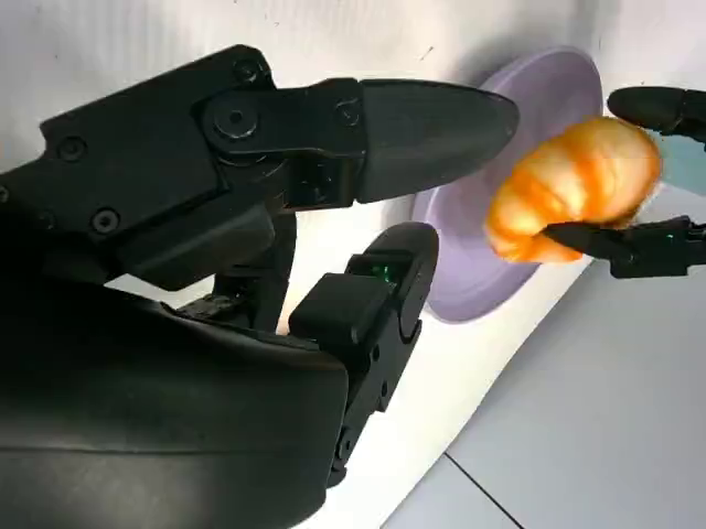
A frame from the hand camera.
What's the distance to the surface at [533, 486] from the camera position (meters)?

Around 0.48 m

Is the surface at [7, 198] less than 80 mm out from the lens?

Yes

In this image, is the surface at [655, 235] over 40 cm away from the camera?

No

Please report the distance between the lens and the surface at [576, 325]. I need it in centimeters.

Around 54 cm

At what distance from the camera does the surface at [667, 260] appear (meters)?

Around 0.23 m

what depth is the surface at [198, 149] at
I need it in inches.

Around 3 in

